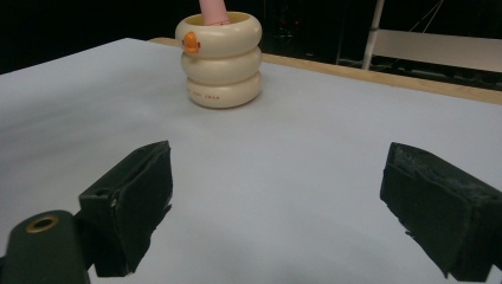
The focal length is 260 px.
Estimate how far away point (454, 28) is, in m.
1.491
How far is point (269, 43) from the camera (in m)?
1.669
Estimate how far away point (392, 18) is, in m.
1.619
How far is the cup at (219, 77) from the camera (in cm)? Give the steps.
Physical size ≈ 9.6 cm
Edge pixels: (219, 23), (219, 108)
Size in pixels = 108 − 23 = 85 px
Distance = focal length × physical size ÷ size in pixels = 260 × 9.6 ÷ 85 = 29.4 cm
